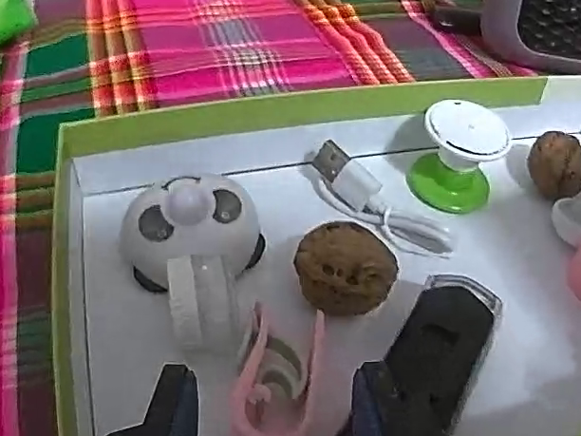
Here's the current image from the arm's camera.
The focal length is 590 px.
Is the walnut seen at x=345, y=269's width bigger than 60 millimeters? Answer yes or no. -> no
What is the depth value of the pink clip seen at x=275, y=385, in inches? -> 6.1 inches
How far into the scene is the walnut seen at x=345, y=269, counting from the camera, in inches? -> 6.7 inches
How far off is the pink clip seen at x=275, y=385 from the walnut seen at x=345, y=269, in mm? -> 40 millimeters
